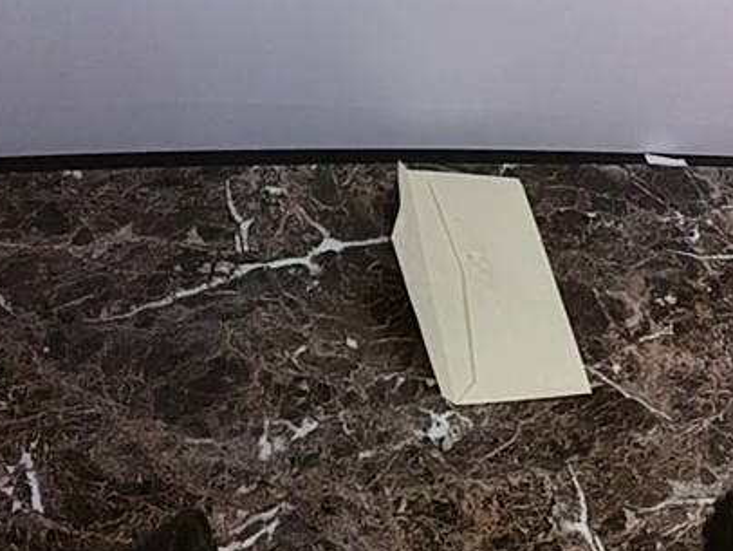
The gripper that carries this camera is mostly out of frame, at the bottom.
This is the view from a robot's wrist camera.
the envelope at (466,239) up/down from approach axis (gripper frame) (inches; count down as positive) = 5.4
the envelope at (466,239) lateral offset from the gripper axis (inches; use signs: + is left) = -0.4
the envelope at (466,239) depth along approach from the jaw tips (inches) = 15.6
